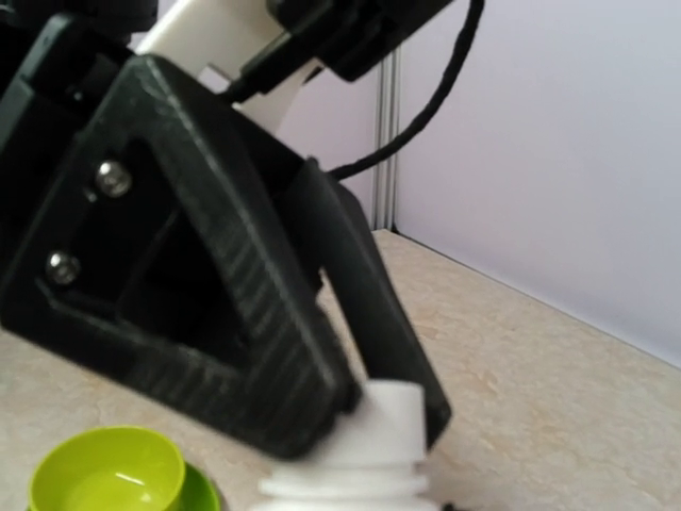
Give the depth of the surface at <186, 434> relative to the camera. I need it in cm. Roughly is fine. 48
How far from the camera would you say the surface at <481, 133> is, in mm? 824
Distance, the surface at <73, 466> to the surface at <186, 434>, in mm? 116
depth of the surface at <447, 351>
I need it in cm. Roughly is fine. 62
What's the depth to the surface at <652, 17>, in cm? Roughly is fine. 55
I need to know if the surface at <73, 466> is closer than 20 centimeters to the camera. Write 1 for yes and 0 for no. 0
